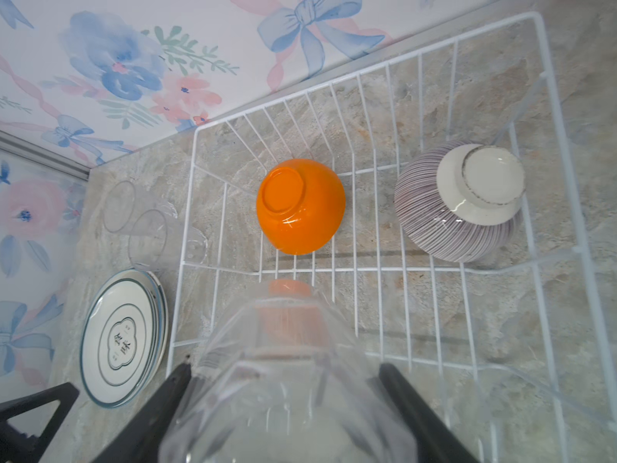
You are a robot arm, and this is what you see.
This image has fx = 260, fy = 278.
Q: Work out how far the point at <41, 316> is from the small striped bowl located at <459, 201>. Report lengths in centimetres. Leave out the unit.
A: 85.0
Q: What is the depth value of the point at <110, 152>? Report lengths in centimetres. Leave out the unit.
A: 59.8
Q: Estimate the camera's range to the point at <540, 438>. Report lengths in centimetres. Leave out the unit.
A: 23.6
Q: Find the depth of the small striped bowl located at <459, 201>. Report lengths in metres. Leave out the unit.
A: 0.225
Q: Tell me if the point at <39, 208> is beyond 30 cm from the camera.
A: Yep
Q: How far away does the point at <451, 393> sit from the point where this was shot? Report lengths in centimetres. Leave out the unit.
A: 26.3
